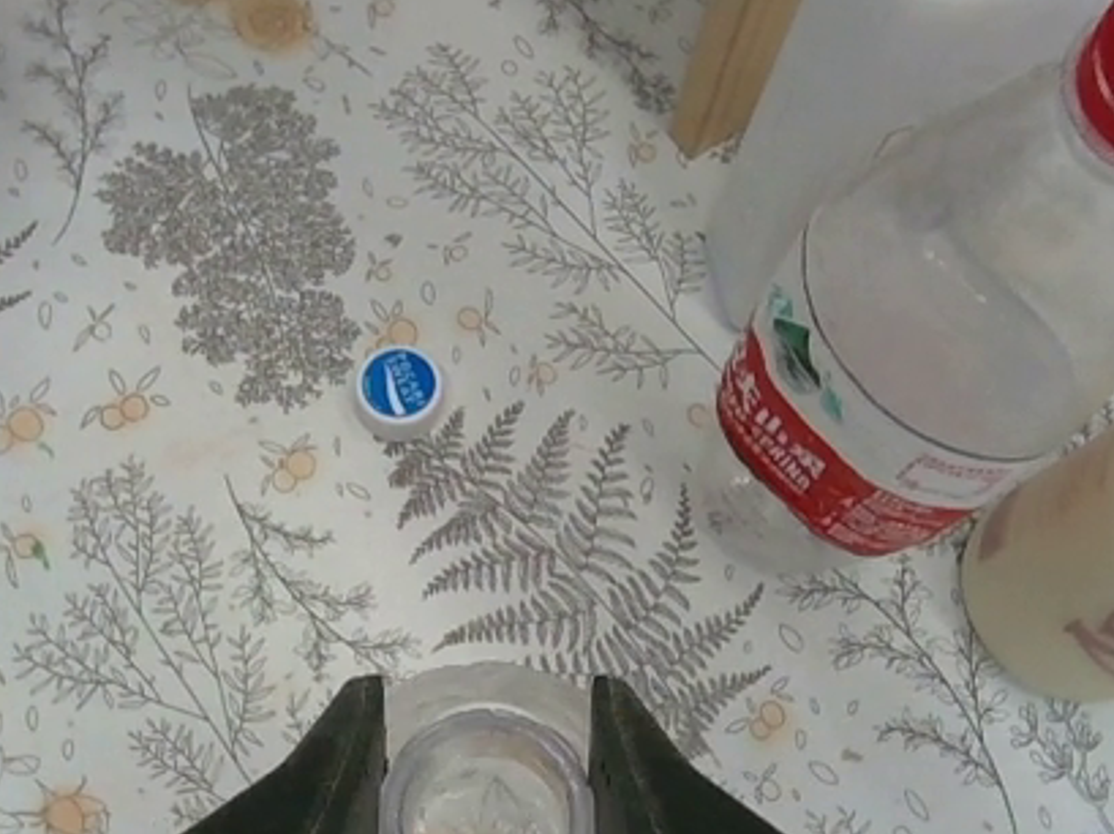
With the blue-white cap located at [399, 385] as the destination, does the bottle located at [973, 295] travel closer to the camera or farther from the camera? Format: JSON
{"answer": "farther"}
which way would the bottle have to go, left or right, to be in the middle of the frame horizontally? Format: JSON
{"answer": "left"}
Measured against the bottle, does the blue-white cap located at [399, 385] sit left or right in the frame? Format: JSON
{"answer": "left"}
